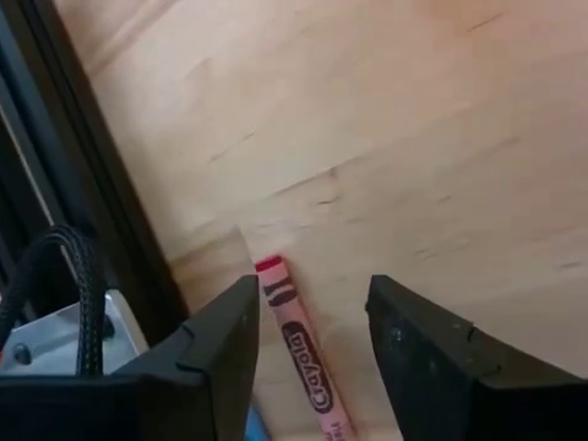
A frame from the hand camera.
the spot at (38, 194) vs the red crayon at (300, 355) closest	The red crayon at (300, 355).
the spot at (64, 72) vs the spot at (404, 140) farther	The spot at (64, 72).
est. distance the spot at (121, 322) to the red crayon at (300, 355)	54 mm.
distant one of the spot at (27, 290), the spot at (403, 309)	The spot at (27, 290).
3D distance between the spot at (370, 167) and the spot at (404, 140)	10 mm.
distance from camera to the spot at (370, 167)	99 mm.
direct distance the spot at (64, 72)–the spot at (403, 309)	124 mm.
